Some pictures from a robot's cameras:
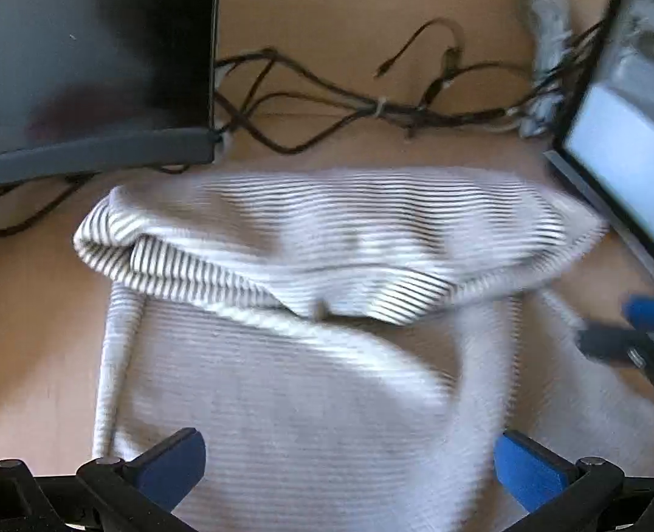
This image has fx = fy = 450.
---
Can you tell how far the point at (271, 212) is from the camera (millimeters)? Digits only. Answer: 228
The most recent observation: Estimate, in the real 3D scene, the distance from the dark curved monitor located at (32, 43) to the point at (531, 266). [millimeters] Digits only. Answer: 282
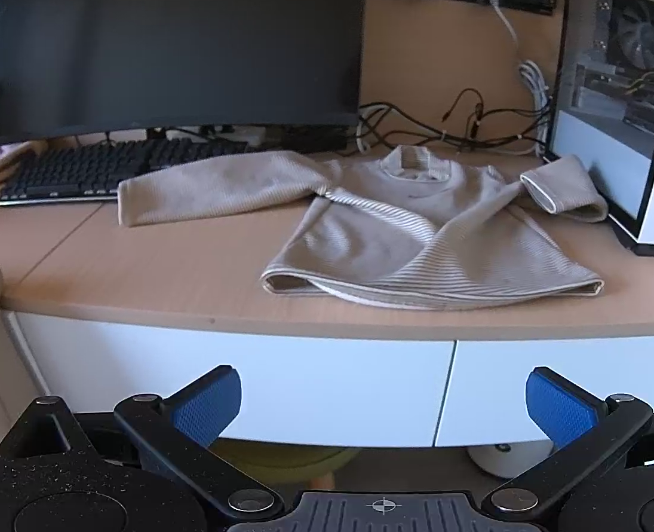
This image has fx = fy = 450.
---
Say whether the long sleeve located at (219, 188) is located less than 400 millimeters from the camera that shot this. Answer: Nope
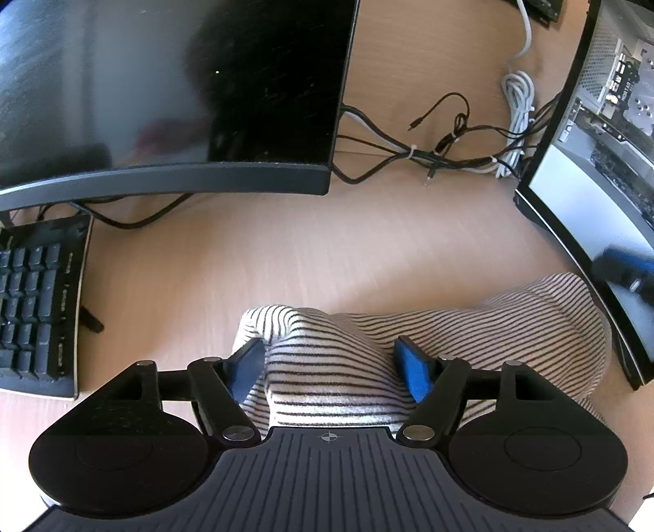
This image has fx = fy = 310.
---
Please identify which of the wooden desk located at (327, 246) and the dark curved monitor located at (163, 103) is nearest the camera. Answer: dark curved monitor
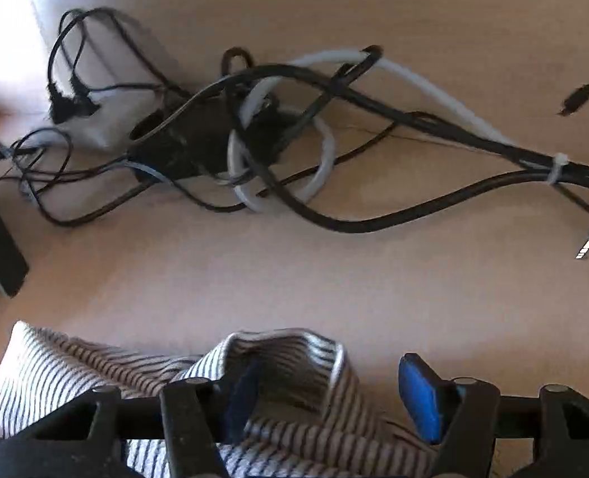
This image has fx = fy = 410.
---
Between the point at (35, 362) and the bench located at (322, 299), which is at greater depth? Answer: bench located at (322, 299)
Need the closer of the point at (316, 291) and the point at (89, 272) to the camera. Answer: point at (316, 291)
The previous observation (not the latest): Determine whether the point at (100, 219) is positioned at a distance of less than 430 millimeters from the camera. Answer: Yep
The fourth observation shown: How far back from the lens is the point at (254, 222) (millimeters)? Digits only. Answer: 244
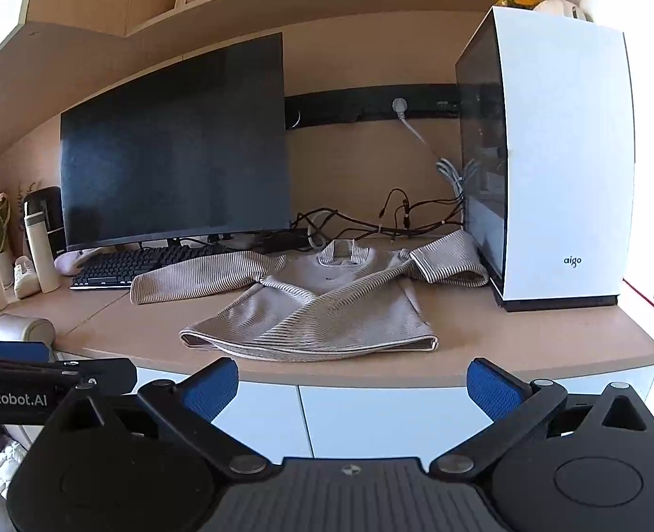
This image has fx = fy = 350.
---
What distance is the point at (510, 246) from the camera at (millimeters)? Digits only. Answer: 420
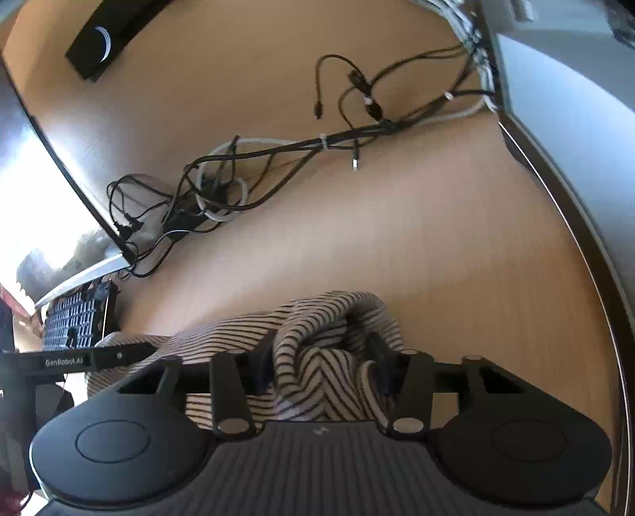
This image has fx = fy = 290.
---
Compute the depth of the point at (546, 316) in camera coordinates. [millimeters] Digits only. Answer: 138
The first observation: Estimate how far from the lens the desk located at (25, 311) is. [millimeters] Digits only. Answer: 226
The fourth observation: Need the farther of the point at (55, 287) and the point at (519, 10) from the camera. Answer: point at (55, 287)
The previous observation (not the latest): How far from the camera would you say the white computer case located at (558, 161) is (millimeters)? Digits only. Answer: 366
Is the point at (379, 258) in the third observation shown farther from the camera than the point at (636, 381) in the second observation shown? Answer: Nope
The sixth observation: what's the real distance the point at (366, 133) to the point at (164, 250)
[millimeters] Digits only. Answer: 344
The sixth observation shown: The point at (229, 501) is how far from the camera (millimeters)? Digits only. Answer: 35
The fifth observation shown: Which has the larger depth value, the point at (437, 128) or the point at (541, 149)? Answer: point at (437, 128)
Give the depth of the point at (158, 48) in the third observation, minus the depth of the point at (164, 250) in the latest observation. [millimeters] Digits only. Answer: -314
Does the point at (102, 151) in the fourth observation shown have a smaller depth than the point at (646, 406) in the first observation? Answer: Nope
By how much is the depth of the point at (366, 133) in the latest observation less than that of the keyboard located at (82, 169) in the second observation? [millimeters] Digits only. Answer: 305
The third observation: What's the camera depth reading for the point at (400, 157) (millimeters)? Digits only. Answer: 371
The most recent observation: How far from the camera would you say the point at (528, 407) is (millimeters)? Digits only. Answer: 52
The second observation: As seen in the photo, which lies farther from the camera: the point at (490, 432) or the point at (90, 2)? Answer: point at (90, 2)
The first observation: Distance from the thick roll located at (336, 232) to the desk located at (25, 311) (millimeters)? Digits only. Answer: 188
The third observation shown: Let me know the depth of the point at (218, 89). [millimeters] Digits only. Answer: 125
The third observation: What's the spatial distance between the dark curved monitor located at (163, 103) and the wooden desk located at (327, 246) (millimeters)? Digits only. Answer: 186
